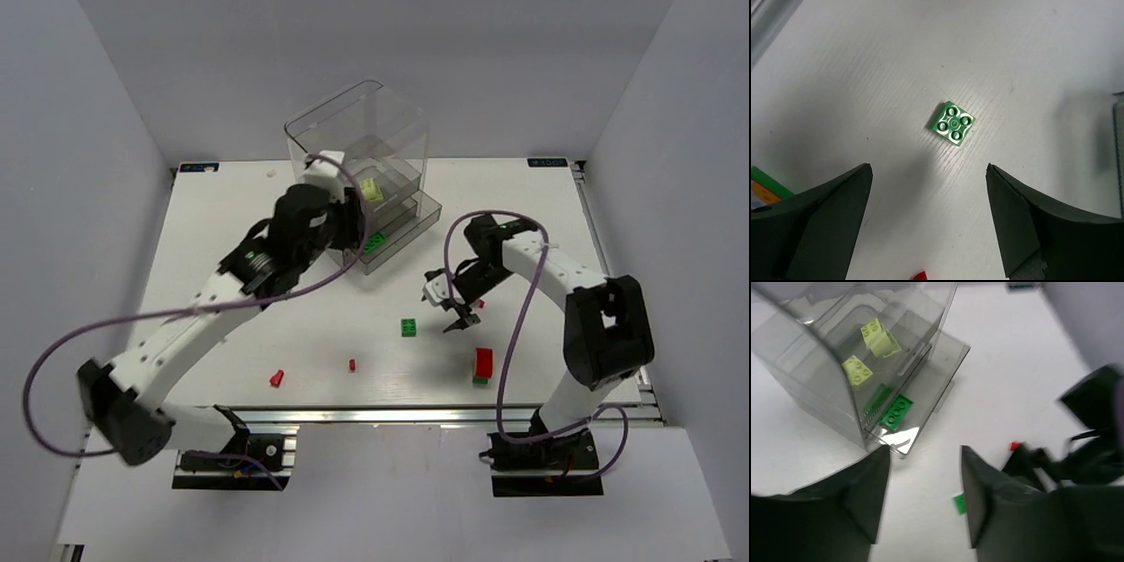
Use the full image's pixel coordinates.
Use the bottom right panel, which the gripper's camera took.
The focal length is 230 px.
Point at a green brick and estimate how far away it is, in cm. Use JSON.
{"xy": [895, 411], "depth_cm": 40.2}
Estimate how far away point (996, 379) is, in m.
0.551
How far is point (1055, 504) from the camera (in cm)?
3.6
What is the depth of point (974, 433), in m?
0.493
